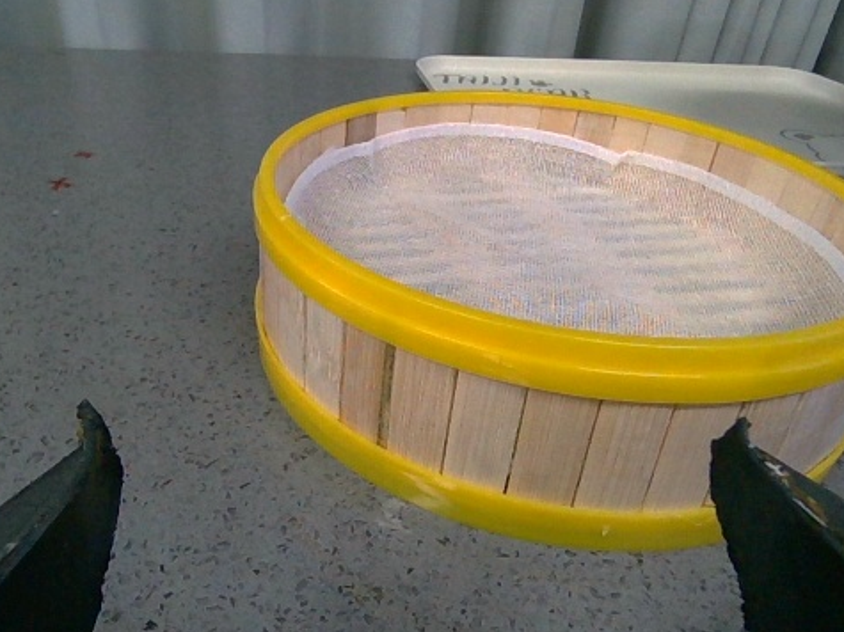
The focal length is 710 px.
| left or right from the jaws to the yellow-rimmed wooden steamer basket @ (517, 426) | right |
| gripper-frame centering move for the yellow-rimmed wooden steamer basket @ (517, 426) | 3.5 cm to the right, 4.6 cm down |
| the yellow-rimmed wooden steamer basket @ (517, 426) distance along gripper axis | 6.4 cm |
